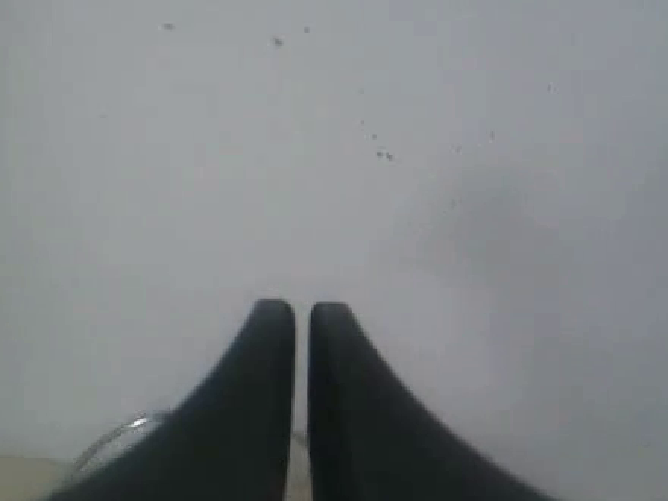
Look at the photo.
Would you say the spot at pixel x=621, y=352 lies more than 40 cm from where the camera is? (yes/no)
Yes.

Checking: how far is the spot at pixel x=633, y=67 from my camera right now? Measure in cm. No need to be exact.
That's 60 cm.

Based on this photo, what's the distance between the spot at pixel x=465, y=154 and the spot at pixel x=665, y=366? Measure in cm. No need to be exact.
approx 27 cm

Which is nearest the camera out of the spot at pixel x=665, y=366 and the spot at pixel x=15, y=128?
The spot at pixel x=15, y=128, I think.

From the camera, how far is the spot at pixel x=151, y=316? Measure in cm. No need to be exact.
About 66 cm from the camera.

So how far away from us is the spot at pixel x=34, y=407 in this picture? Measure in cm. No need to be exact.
I'd estimate 68 cm.

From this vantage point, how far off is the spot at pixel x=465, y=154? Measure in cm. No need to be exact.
The camera is 62 cm from the spot at pixel x=465, y=154.

